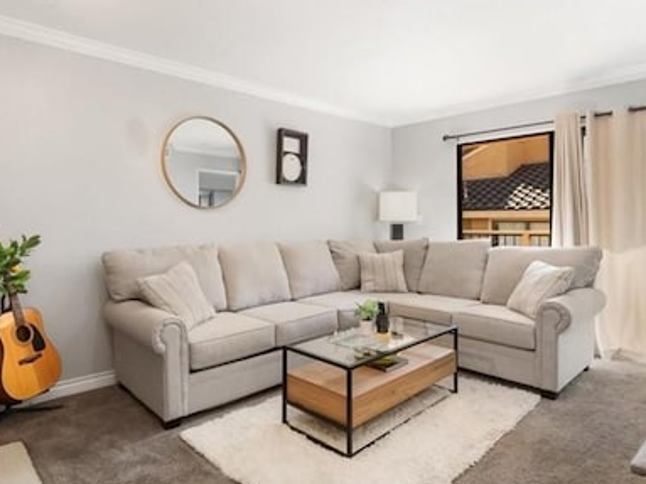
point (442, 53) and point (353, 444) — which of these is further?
point (442, 53)

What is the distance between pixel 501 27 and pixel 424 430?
2.45 meters

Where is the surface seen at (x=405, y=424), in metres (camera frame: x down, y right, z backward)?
(0.97, 0.44, -2.37)

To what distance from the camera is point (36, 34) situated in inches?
105

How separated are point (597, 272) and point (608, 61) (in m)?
1.64

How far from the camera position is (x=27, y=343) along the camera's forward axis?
97.8 inches

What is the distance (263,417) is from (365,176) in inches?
123

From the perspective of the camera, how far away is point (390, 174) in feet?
17.2

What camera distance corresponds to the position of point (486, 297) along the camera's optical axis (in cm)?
343

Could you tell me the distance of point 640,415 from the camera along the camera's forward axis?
97.7 inches

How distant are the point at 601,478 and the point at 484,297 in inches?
64.6

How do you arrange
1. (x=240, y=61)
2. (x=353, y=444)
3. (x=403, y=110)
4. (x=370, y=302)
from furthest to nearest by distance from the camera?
(x=403, y=110), (x=240, y=61), (x=370, y=302), (x=353, y=444)

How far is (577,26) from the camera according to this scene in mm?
2656

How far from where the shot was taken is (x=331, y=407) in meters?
2.14

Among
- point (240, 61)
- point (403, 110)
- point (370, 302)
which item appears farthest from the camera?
point (403, 110)

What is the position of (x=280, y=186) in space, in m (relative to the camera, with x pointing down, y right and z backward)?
(-0.54, -0.40, -4.09)

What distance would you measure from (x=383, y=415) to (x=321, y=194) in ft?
8.25

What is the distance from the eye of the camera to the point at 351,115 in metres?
4.72

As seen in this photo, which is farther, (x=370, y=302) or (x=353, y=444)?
(x=370, y=302)

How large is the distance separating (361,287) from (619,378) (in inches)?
81.0

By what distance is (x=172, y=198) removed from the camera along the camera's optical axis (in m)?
3.36

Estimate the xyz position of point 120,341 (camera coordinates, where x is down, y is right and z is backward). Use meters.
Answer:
(0.63, -1.30, -2.85)

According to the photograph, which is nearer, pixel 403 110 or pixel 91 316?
pixel 91 316
